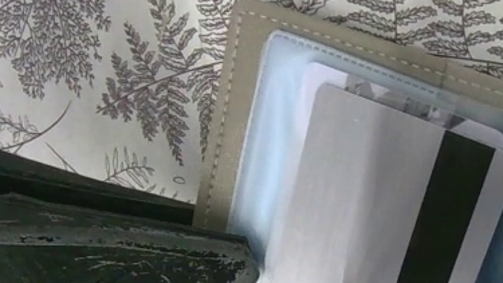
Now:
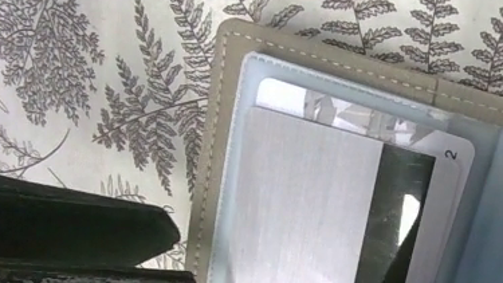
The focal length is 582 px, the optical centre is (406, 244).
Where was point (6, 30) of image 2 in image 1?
out of view
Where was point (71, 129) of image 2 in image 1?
[73, 101]
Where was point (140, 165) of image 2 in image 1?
[148, 135]
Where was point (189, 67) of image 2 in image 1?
[205, 30]
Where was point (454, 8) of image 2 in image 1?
out of view
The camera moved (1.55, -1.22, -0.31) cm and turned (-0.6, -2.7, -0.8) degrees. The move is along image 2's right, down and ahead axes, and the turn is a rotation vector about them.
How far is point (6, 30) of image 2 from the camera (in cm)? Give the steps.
Match in image 1: out of view, so can't triangulate
Depth by eye ≈ 21.3 cm
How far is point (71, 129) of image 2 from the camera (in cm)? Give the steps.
Match in image 1: (73, 101)
Lens distortion: small
With the camera's turn undone = (73, 101) rotated by (0.6, 2.7, 0.8) degrees = (110, 94)
Disparity in x = 110 - 71 = 39 px
Pixels from centre = 110 - 406 = -296 px
Depth = (focal length * move right - pixels from centre * move ahead) / disparity = (582 * 1.55 - (-296) * (-0.31)) / 39 = (902.1 - 91.76) / 39 = 810.34 / 39 = 20.8 cm
